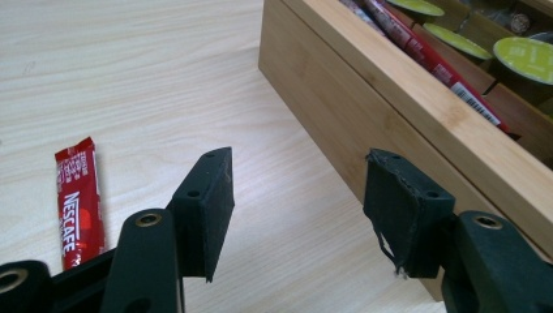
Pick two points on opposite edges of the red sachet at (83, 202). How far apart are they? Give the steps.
True size ≈ 2.3 cm
Endpoints: (57, 205), (99, 201)
Size in the image = √((99 − 57)² + (205 − 201)²) = 42 px
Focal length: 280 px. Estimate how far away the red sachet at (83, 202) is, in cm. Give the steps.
Distance from the camera = focal length × true size ÷ size in the image = 280 × 2.3 ÷ 42 = 15.3 cm
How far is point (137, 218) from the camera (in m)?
0.068
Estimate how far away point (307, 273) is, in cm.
16.4
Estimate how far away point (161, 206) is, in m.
0.177
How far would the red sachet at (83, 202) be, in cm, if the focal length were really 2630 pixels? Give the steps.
Distance from the camera = focal length × true size ÷ size in the image = 2630 × 2.3 ÷ 42 = 144.0 cm
